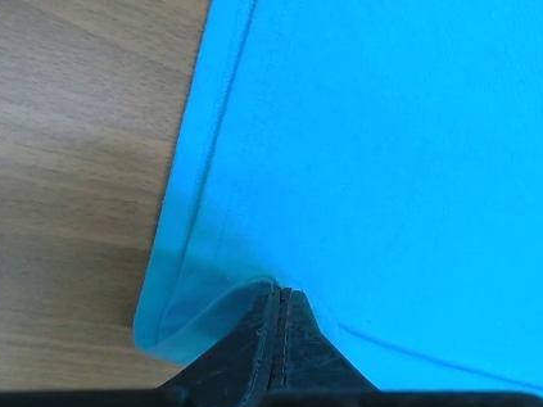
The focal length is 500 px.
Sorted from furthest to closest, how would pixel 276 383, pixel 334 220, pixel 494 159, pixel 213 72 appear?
pixel 494 159 → pixel 334 220 → pixel 213 72 → pixel 276 383

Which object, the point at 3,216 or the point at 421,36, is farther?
the point at 421,36

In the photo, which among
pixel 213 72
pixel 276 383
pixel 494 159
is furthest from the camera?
pixel 494 159

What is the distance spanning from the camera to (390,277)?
0.762 ft

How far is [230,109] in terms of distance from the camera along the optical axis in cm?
20.3

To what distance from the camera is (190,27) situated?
196 mm

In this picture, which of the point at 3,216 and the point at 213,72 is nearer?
the point at 3,216

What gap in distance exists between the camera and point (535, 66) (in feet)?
0.824

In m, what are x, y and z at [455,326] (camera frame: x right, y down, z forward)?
(0.094, 0.063, 0.247)

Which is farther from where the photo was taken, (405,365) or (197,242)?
(405,365)

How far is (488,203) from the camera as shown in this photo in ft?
0.812

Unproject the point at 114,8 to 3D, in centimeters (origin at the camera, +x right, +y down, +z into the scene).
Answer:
(-5.5, -6.9, 18.8)

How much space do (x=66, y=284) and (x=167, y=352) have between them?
46 millimetres

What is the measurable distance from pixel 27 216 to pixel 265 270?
9.2cm

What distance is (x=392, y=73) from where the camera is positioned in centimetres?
22.5

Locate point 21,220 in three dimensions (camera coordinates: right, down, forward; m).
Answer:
(-0.088, 0.006, 0.182)

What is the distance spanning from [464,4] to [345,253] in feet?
0.421

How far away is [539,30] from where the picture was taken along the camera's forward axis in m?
0.250

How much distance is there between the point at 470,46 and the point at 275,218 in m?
0.125

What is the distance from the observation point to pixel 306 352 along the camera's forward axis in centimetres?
9.1

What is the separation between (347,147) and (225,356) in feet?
0.478

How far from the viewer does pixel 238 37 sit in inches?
7.96

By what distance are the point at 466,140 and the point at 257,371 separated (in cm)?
19.4
